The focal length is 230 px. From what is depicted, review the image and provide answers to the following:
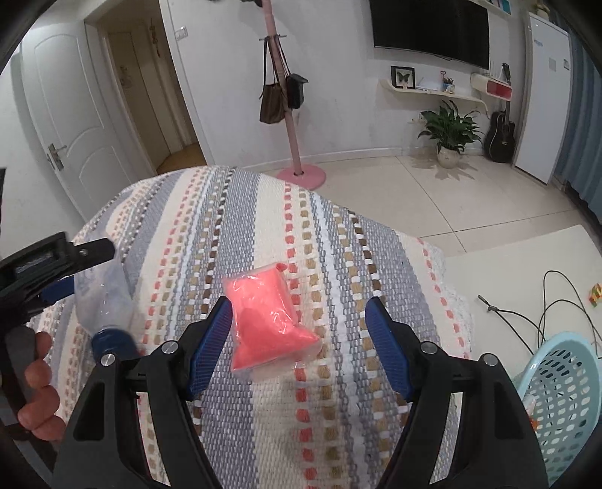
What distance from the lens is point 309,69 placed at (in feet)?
3.793

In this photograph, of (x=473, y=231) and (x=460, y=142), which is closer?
(x=473, y=231)

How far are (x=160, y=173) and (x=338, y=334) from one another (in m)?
2.712

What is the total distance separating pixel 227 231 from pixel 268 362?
12.0cm

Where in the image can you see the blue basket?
(564, 399)

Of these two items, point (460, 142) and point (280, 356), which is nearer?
point (280, 356)

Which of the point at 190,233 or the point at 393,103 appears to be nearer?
the point at 190,233

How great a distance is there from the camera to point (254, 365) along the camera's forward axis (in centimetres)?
11.4

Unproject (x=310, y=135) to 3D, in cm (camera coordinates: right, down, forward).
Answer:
(6.7, -76.5, 150.9)

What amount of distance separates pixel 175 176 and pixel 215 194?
11.4 cm

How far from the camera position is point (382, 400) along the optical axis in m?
0.097

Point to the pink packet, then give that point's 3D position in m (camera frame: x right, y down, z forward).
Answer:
(269,320), at (-0.017, 0.040, 0.119)

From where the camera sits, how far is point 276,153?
158.9 cm

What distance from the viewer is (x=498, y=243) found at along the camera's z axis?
3.107ft

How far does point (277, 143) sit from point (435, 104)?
1252 millimetres

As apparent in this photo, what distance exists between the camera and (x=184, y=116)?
2.335m

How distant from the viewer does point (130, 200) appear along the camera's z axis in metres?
0.282

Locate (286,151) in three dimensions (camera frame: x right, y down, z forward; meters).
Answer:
(-0.099, -0.674, 1.583)

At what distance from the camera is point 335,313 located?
0.136 m
